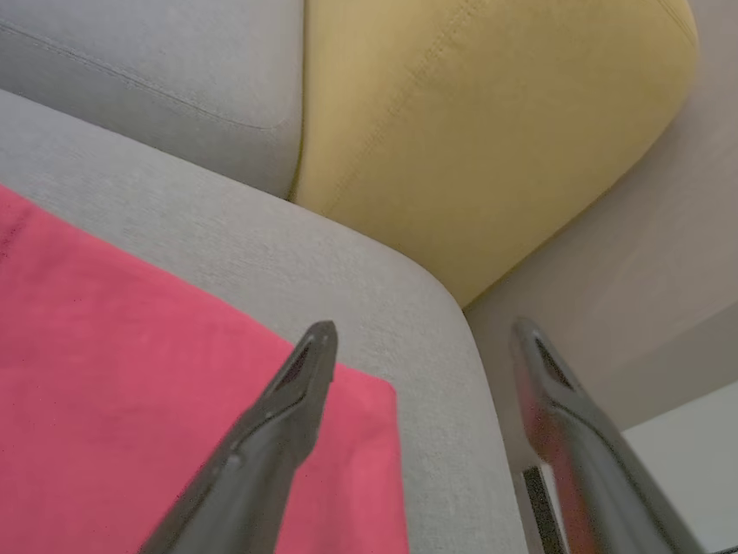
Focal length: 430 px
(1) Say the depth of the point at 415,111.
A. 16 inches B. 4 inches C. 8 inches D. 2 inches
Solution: A.
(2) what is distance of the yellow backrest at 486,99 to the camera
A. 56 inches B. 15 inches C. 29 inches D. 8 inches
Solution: B.
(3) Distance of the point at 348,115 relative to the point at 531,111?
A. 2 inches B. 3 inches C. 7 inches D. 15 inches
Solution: C.
